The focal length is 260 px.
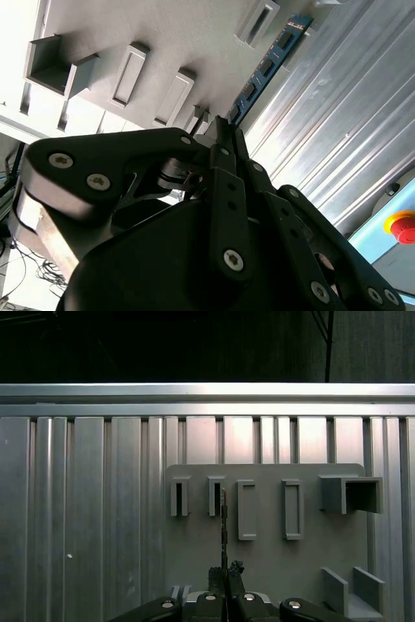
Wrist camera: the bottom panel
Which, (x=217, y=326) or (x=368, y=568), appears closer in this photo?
(x=368, y=568)

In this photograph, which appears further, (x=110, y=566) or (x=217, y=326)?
(x=217, y=326)

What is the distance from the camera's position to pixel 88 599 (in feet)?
0.872

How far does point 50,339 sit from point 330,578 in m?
1.333

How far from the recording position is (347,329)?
1126 millimetres

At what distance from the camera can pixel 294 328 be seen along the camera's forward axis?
1.114 m

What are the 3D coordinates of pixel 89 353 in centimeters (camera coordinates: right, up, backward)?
(-49.9, 49.6, -108.9)

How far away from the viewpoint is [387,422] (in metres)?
0.275

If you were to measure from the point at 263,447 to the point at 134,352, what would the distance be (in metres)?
1.018

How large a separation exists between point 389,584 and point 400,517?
0.070 metres

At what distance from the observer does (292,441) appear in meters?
0.277

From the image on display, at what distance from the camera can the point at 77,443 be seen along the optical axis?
0.887ft

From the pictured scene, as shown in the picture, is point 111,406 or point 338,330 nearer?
point 111,406

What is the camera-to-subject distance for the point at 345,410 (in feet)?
0.900

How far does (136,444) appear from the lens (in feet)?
0.890

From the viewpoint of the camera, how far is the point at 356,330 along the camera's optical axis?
44.38 inches

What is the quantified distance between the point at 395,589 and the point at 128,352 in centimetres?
116.6

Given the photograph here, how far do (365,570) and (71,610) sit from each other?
308mm

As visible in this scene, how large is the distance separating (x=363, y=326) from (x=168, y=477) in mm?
1307

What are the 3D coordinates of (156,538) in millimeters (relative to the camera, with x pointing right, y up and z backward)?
(-52, -72, -267)

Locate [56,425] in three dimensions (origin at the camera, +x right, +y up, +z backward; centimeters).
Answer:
(-16.0, 4.8, -27.1)
